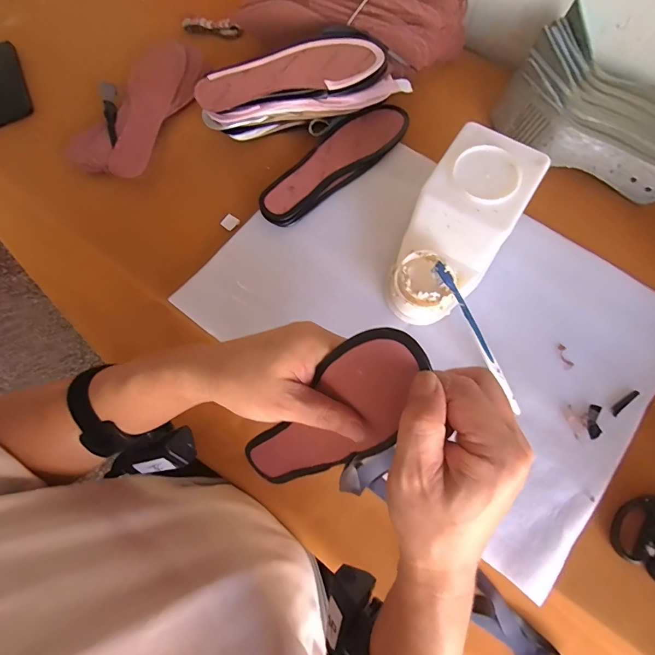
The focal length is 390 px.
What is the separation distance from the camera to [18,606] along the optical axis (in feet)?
0.689

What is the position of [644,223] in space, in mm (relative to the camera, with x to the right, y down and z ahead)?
(413, -135, 506)

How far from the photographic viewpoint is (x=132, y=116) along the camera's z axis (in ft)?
1.806

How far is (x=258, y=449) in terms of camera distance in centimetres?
37.9

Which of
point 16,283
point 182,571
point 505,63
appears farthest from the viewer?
point 16,283

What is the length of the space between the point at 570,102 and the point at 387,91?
225 millimetres

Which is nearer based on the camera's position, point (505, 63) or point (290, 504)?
point (290, 504)

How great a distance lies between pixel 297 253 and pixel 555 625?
0.540 meters

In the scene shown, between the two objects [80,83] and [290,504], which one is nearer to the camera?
[290,504]

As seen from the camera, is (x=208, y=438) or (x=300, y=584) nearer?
(x=300, y=584)

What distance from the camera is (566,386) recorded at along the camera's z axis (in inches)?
17.05

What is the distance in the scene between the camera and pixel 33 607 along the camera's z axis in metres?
0.215

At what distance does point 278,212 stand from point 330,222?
7.1 cm

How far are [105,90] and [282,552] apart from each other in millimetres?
684

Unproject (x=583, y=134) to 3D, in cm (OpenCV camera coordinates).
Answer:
(30.3, -22.9, 46.0)

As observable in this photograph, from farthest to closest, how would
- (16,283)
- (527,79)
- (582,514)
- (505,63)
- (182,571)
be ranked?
(16,283) → (505,63) → (527,79) → (582,514) → (182,571)

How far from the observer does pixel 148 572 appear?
28.2cm

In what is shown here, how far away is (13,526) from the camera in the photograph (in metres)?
0.252

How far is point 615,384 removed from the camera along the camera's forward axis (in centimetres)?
43.1

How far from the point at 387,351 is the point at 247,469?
0.358 meters

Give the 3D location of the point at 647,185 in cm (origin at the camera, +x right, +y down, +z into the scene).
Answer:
(39.8, -17.6, 48.2)

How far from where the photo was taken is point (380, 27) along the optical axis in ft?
1.734

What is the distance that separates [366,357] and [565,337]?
0.321 metres
